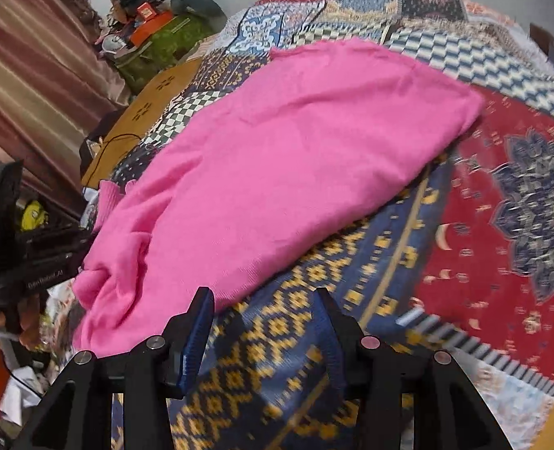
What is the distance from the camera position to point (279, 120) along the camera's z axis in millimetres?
178

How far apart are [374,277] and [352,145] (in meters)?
0.076

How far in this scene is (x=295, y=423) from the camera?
8.7 centimetres

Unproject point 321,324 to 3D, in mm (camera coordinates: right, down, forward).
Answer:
(17, 37, 87)

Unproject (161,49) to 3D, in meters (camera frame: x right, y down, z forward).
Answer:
(-0.633, -1.015, 1.068)

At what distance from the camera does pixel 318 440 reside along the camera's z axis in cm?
7.9

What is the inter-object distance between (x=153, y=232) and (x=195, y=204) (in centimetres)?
4.2

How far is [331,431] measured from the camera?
0.264ft

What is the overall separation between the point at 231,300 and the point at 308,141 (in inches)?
4.25

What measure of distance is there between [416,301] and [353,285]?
34mm

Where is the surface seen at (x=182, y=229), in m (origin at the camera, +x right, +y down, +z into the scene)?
(-0.064, 0.003, 0.161)

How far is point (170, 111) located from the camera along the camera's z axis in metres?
0.452

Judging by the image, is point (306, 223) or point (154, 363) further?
point (306, 223)

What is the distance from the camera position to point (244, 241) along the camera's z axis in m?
0.139

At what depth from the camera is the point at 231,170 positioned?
0.171 metres

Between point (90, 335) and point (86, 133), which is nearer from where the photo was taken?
point (90, 335)

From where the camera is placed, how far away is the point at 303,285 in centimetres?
12.9

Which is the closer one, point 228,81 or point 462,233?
point 462,233

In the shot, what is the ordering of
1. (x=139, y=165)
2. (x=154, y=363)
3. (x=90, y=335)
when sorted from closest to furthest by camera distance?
1. (x=154, y=363)
2. (x=90, y=335)
3. (x=139, y=165)

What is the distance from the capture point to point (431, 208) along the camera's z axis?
0.403 ft

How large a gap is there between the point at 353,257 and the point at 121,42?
6.468 ft

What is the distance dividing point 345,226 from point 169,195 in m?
0.135

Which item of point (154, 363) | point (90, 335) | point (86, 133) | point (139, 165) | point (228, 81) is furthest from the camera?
point (86, 133)
